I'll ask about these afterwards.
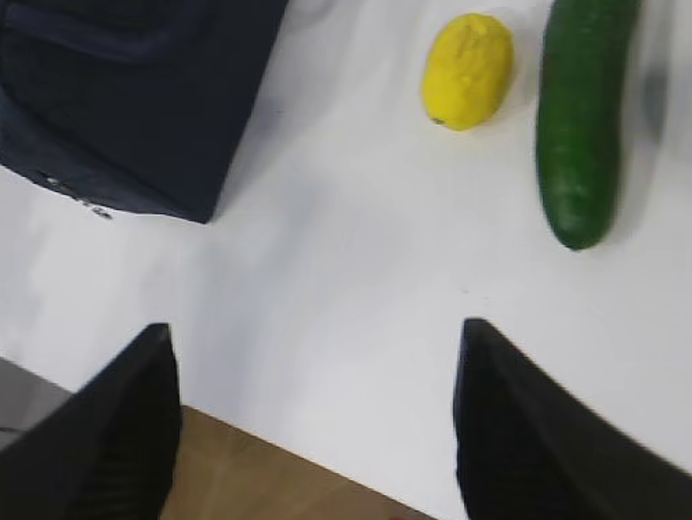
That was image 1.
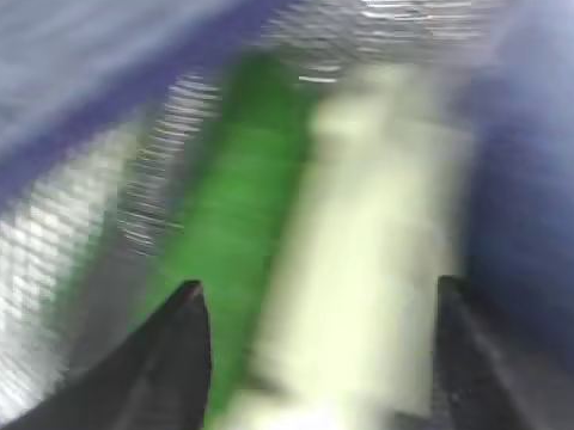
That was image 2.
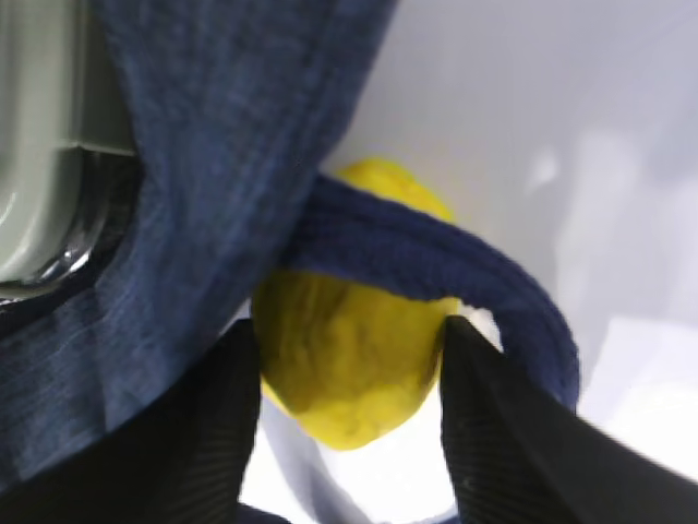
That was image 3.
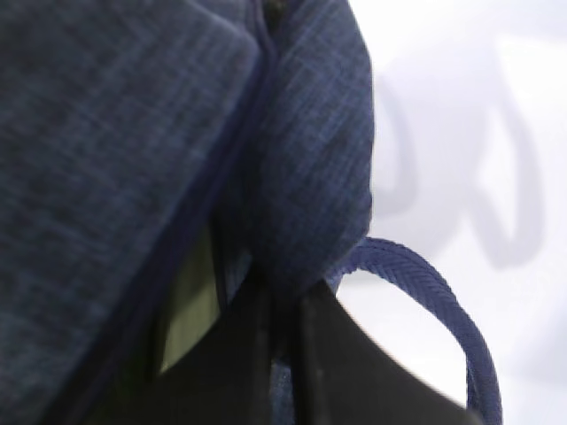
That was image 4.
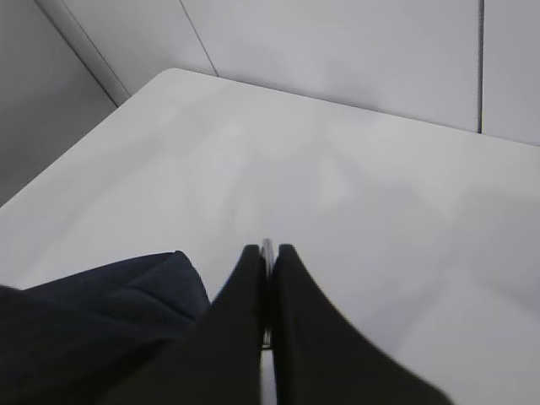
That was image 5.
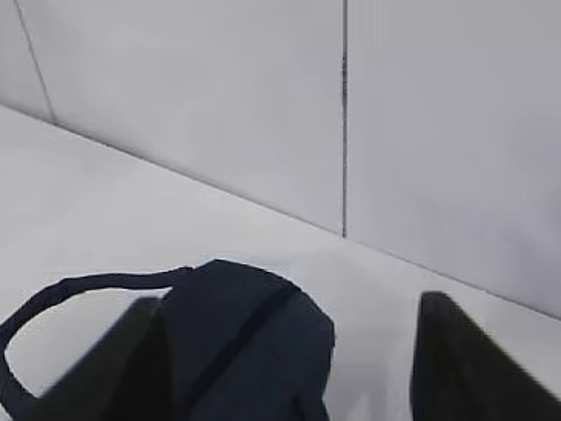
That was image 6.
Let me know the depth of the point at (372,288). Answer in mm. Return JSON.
{"value_mm": 736}
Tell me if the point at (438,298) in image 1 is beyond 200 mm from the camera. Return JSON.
{"value": true}
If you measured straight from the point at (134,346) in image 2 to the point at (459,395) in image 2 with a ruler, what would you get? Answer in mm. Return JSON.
{"value_mm": 52}
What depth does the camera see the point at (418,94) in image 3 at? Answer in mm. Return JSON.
{"value_mm": 150}
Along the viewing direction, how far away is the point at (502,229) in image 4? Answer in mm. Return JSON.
{"value_mm": 280}
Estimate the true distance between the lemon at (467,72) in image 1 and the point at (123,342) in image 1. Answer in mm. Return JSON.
{"value_mm": 324}
